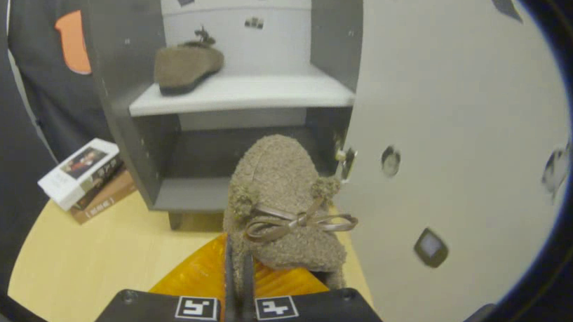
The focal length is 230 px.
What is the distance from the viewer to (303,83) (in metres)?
0.39

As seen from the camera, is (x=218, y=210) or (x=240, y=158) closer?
(x=218, y=210)

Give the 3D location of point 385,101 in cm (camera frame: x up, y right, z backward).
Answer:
(8.2, 12.7, -26.1)

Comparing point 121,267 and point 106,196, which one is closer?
point 121,267

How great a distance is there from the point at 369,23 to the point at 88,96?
0.80 metres

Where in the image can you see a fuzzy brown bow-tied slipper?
(286, 207)

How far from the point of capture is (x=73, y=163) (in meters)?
0.44

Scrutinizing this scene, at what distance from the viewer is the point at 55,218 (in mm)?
388

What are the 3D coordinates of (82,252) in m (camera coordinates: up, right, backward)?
(-0.265, -0.457, -0.336)

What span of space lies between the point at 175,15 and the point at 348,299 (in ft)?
1.91

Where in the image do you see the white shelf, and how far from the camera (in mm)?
(263, 92), 341 mm

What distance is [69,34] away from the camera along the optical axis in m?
0.35

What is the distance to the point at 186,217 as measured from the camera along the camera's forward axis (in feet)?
1.64

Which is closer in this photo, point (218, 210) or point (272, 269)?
point (272, 269)

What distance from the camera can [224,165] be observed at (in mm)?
479

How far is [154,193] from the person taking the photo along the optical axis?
369 millimetres

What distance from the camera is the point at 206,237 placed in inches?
18.19

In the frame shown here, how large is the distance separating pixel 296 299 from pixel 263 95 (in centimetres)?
31.5

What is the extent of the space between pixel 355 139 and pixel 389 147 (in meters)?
0.08
